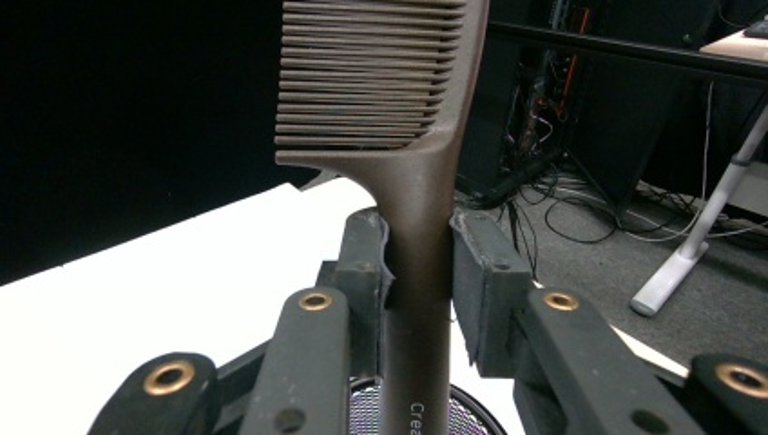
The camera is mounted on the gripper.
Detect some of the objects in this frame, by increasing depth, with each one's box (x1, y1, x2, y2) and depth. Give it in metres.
- white desk leg: [630, 107, 768, 317], 1.222 m
- black cable: [721, 232, 768, 252], 1.464 m
- black cable: [636, 187, 696, 216], 1.560 m
- black cable: [529, 163, 560, 201], 1.784 m

